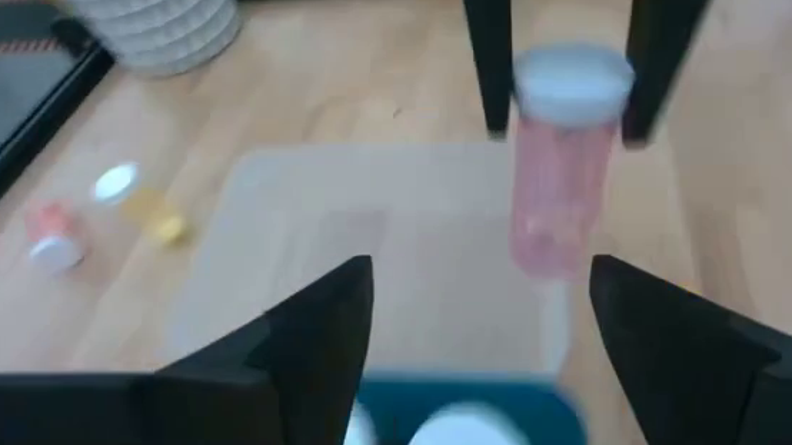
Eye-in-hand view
What's nearer the fingertips, the pink medicine bottle at <573, 76> or the white round cap at <56, 252>?
Answer:
the pink medicine bottle
